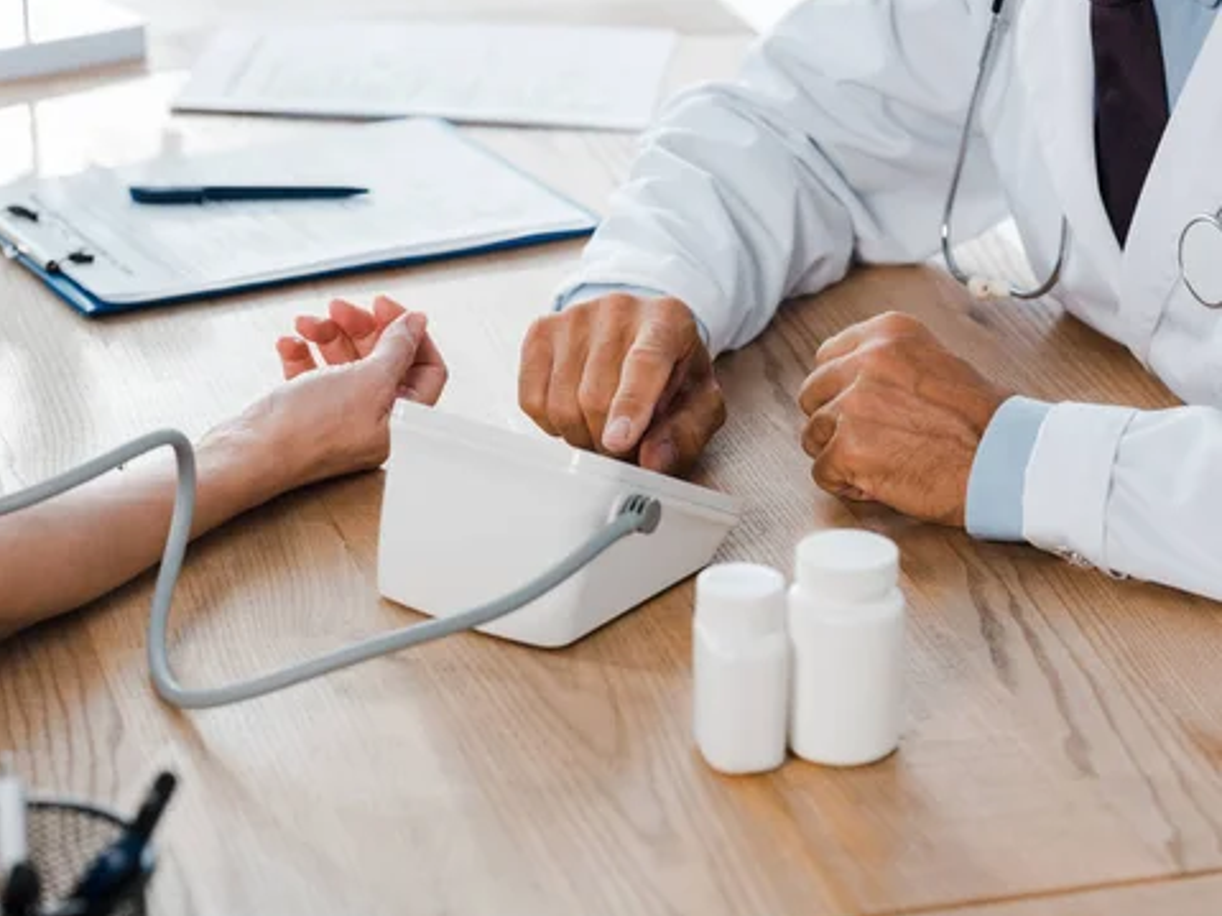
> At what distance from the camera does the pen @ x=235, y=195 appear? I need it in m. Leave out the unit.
1.982
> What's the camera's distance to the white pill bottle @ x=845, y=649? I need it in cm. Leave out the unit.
138.0
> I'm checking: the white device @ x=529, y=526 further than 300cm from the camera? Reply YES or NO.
NO
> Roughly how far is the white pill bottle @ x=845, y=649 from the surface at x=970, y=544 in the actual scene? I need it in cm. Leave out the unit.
22.7
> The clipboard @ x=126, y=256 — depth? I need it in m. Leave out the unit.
1.892
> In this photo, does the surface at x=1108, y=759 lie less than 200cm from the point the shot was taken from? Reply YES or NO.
YES
